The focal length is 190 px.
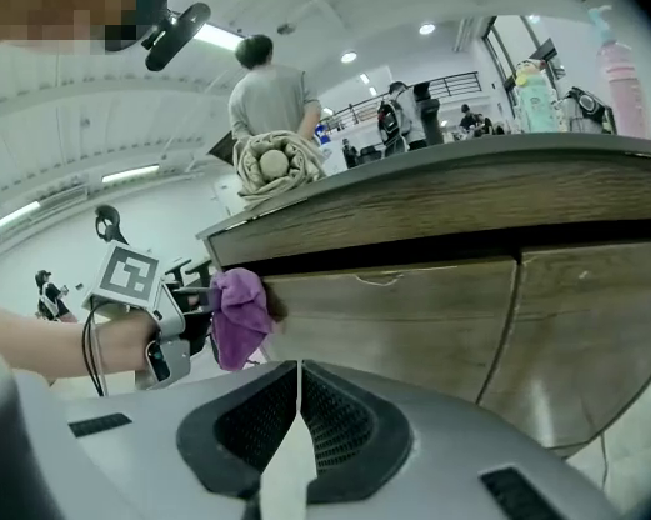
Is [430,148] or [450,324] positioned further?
[450,324]

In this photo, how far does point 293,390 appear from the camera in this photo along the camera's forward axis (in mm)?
91

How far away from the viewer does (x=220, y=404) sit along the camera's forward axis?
5.3 cm

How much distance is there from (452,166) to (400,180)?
0.04 m

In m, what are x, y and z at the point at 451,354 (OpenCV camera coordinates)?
(0.146, 0.104, 0.185)

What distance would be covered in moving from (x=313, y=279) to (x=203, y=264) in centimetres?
93.2

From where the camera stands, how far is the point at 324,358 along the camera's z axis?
0.27 metres

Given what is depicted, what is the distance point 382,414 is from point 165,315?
208 mm

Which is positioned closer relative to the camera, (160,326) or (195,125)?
(160,326)

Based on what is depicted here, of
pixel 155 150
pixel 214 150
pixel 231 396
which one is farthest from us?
pixel 214 150

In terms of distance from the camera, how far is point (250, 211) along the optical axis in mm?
200

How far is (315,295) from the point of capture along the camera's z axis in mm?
226

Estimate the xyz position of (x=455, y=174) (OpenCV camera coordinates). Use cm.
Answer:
(9.5, -6.2, 12.1)

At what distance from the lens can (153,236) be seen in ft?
10.78

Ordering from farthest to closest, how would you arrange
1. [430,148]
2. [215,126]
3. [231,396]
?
[215,126]
[430,148]
[231,396]

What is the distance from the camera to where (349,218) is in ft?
0.55

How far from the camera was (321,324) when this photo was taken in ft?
0.80

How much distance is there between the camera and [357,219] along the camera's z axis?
0.17 meters

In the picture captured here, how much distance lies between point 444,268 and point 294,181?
161 mm

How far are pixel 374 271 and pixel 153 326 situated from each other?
24.1 cm

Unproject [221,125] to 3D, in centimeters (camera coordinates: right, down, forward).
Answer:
(-202.2, -280.5, 308.3)

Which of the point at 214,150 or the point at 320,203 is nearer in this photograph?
the point at 320,203

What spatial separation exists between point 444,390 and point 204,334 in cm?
34.2
